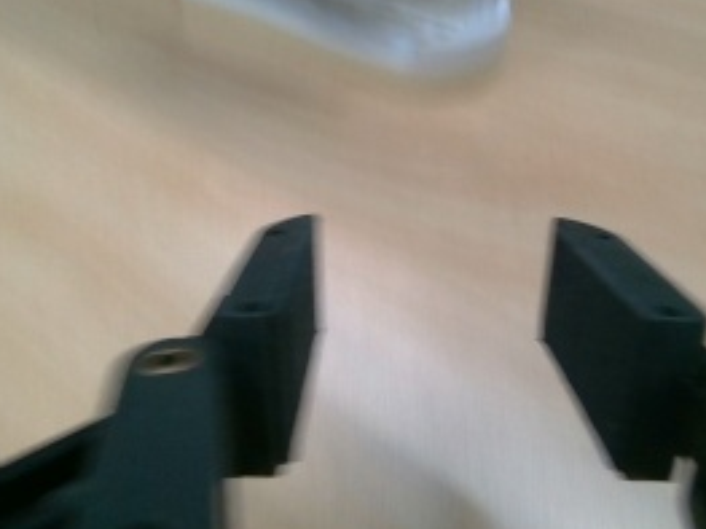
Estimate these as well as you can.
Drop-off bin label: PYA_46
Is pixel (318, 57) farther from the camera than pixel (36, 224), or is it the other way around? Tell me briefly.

pixel (318, 57)

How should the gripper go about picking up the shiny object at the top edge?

Approach slowly and grip it gently.

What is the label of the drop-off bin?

The drop-off bin is labelled PYA_46.

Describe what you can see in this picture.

Two dark gripper fingers are held open over a pale surface that looks like wood grain. At the top edge, part of a shiny, whitish-silver object is in view, and the picture is rather blurry.

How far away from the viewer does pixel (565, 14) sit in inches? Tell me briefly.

11.0 inches from the camera.

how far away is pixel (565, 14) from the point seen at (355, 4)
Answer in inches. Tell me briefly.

Straight line: 4.1 inches.

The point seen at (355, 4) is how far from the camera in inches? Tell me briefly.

Roughly 10.3 inches from the viewpoint.

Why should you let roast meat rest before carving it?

Resting helps the meat keep its juices when it is cut.

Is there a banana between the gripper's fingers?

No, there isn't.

